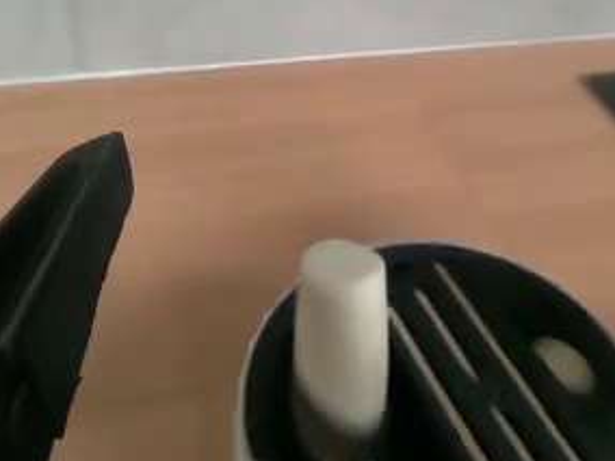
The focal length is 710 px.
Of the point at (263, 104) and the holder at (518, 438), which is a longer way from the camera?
The point at (263, 104).
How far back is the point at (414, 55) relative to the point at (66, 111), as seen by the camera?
Around 0.14 metres.
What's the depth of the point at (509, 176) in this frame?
Around 0.63 metres.
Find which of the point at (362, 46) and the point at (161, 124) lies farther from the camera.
The point at (362, 46).
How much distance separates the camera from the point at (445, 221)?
Around 0.58 metres.
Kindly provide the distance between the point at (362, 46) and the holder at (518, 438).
Around 0.58 metres.
